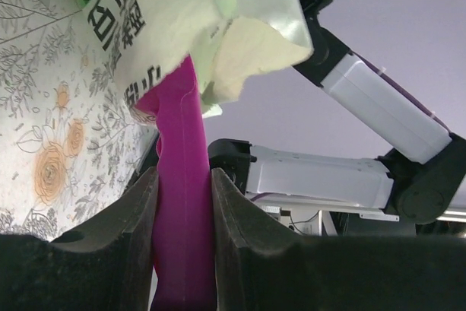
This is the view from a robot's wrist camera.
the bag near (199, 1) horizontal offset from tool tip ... 0.6 cm right
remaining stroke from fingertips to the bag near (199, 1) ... 6.1 cm
